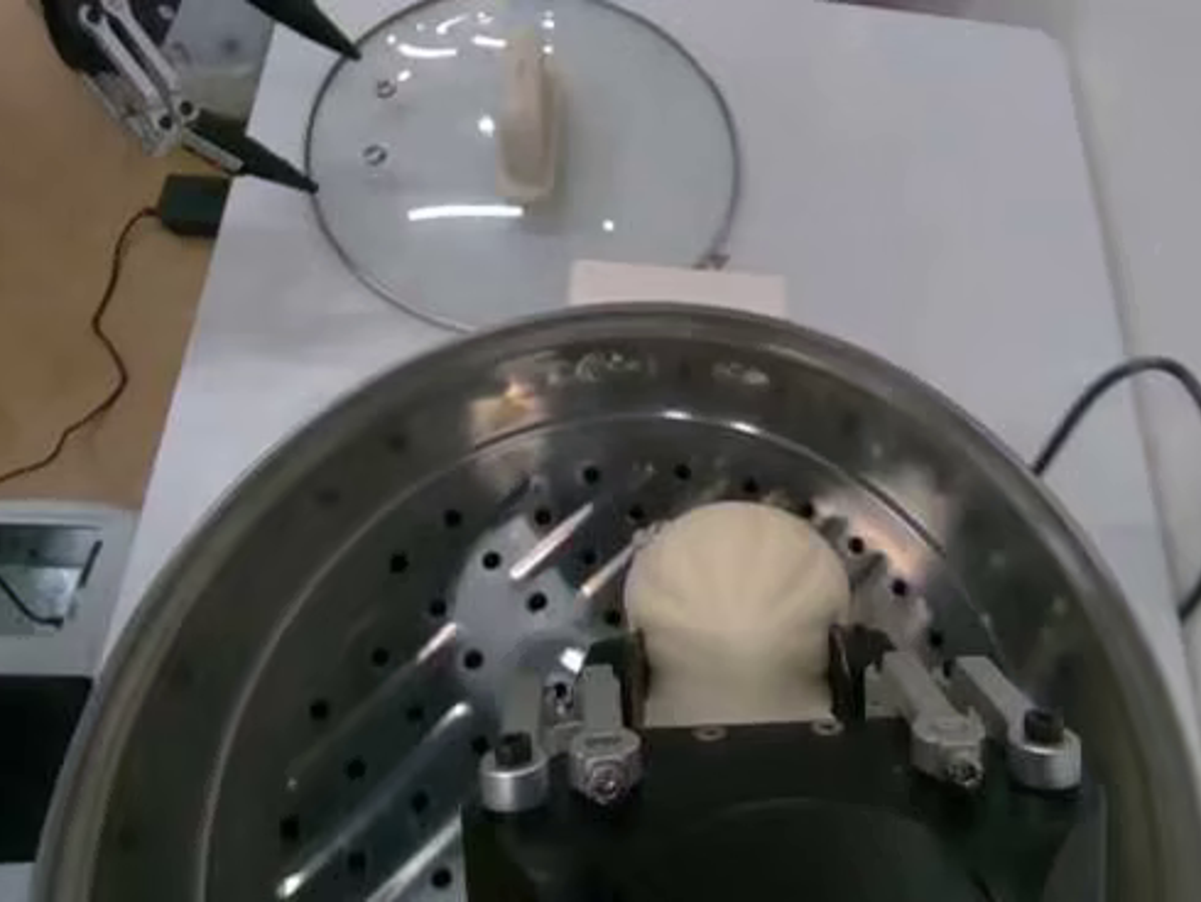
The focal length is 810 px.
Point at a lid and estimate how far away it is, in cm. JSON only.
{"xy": [464, 251], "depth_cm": 49.2}
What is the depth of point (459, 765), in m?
0.267
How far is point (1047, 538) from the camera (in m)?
0.254
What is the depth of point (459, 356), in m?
0.255
